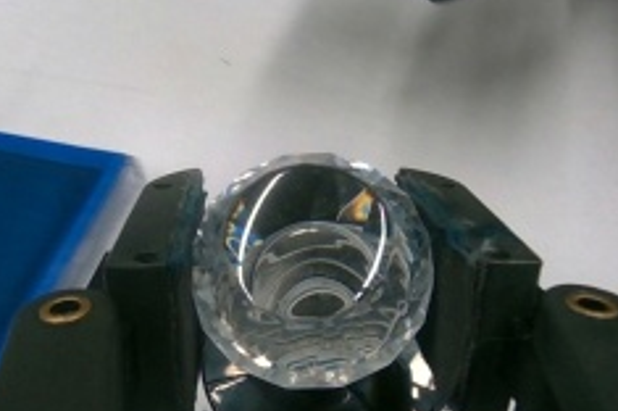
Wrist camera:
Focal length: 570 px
### Ignore everything else; how wide is the faceted crystal knob?
3.6cm

### Looking at this photo, what's the depth of the faceted crystal knob?
9.0cm

